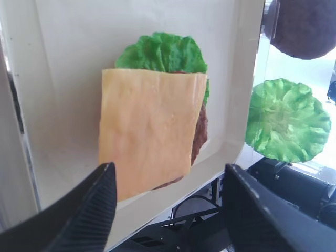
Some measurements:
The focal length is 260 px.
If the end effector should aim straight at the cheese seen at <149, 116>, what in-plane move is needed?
0.012 m to the left; 0.009 m up
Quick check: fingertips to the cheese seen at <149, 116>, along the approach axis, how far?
0.050 m
